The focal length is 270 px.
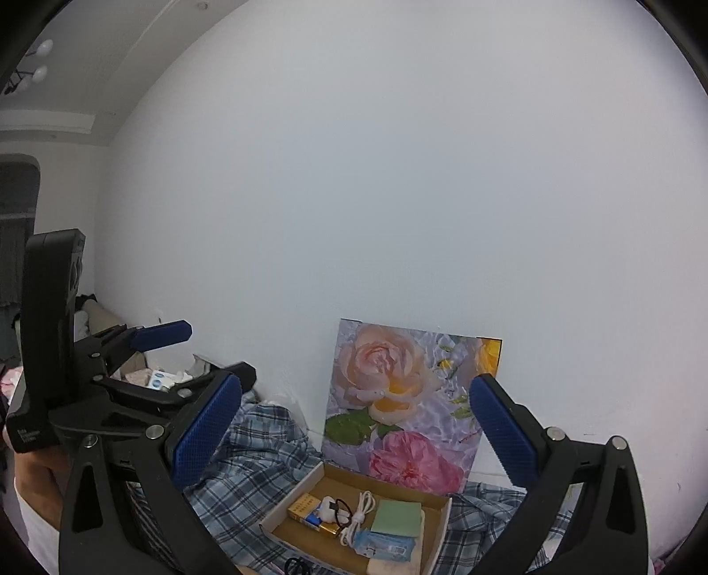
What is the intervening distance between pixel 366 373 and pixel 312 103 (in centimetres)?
61.1

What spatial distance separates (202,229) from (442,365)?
752 mm

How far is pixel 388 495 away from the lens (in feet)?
1.214

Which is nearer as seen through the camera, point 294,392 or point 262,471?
point 262,471

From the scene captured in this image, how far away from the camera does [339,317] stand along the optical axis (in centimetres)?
53.2

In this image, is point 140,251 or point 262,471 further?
point 140,251

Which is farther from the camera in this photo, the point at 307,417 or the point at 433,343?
the point at 307,417

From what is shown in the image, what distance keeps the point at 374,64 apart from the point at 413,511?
869 mm

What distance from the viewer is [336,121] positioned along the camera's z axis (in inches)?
19.77

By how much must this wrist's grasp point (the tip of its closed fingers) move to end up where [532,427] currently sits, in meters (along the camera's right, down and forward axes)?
(0.057, 0.006, -0.063)

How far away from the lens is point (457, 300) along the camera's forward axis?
428 millimetres

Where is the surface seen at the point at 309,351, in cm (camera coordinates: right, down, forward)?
(-9.2, 12.0, 57.0)

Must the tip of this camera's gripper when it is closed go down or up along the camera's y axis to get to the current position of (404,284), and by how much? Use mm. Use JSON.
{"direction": "up", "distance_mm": 55}

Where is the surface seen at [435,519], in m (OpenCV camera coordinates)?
(0.133, 0.364, 0.313)

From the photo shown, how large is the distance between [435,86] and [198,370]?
35.40 inches

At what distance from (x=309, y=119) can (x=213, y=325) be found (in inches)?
24.52

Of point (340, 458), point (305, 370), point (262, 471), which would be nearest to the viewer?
point (262, 471)

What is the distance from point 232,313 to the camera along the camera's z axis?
68.3 centimetres

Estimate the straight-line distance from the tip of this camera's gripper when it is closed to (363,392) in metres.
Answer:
0.374

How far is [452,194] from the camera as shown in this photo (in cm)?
41.7

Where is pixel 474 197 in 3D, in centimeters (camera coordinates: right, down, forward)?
(20.2, -16.3, 40.0)

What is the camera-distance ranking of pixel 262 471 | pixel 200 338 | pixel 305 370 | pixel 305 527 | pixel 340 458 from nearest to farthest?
pixel 305 527
pixel 262 471
pixel 340 458
pixel 305 370
pixel 200 338

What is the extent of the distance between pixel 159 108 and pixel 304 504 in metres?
1.817

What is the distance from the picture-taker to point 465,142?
0.393 metres

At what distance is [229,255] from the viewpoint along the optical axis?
0.673 meters

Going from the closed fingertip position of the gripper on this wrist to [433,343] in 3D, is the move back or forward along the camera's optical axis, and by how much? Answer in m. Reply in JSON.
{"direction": "forward", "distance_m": 0.301}

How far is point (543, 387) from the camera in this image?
36.5cm
